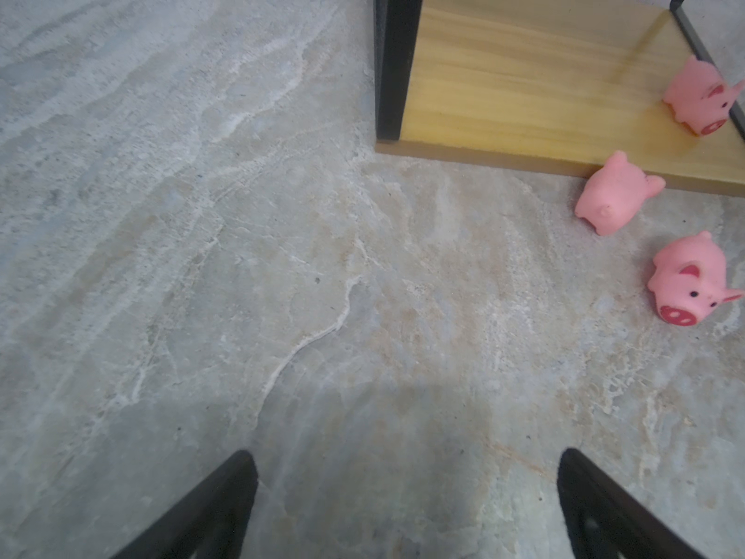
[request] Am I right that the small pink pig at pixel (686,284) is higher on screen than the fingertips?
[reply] yes
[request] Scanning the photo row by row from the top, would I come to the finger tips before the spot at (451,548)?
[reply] yes
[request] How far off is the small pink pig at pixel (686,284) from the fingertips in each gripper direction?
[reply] right by 5.8 in, then up by 0.6 in, then forward by 3.2 in
